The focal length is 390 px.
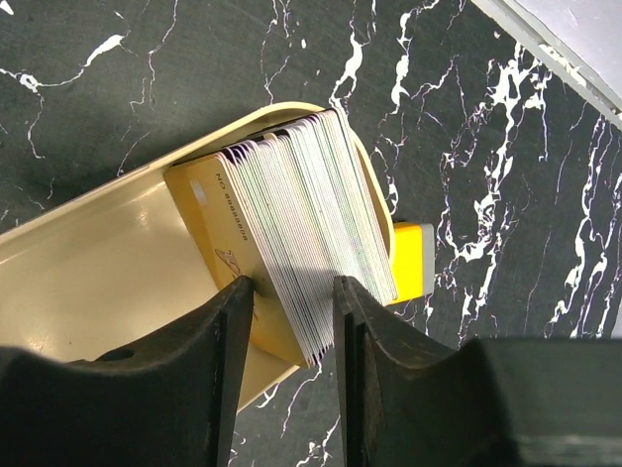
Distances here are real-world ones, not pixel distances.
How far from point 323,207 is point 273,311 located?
43 millimetres

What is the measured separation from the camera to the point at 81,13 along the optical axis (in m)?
0.152

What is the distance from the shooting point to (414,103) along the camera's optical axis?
0.236 meters

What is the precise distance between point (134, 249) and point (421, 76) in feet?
0.619

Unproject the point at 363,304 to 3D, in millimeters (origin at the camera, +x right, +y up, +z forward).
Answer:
(15, -20, 108)

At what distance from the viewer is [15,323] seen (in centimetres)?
15.0

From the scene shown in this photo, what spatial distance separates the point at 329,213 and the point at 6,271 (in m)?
0.124

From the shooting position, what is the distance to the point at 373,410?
0.074 meters

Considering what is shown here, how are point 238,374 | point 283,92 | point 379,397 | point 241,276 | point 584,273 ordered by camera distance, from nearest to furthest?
point 379,397
point 238,374
point 241,276
point 283,92
point 584,273

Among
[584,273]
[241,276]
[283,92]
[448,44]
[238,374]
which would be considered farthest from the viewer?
[584,273]

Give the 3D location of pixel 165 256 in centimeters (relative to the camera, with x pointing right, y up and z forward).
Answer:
(-6.5, -1.0, 17.4)

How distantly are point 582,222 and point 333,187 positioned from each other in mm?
305

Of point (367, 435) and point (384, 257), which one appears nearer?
point (367, 435)

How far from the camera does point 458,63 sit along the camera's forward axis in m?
0.249

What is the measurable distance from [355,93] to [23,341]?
0.193 m

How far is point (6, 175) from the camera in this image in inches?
5.77

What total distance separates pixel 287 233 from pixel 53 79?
0.109 metres

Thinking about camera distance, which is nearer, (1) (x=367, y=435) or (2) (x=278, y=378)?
(1) (x=367, y=435)

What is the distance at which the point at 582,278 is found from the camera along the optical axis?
0.353 m

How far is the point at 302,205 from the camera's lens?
140 mm

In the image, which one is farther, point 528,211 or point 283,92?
point 528,211

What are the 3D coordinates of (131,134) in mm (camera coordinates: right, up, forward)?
(-76, 42, 165)

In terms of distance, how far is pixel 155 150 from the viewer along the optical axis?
6.71 inches
